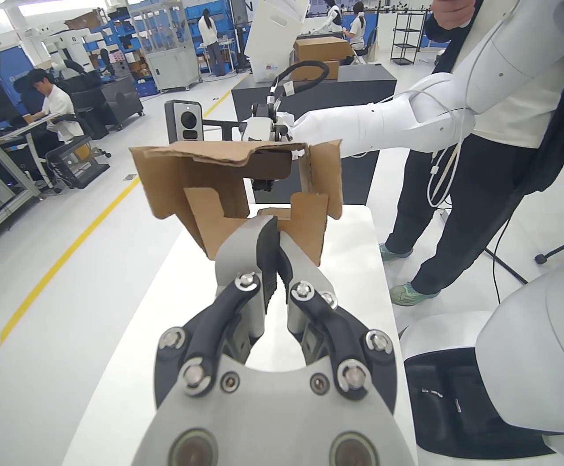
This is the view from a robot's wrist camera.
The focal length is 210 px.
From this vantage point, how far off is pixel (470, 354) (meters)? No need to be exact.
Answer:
Depth: 0.66 m.
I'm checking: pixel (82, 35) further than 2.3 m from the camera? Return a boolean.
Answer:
true
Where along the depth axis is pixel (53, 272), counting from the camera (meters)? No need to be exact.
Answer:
Roughly 1.49 m from the viewpoint.
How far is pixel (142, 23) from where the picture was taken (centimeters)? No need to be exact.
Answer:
Maybe 413 cm.
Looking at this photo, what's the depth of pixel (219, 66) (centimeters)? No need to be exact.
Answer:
Around 525 cm.
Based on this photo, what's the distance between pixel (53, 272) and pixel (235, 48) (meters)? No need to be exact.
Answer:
My estimate is 6.53 m.
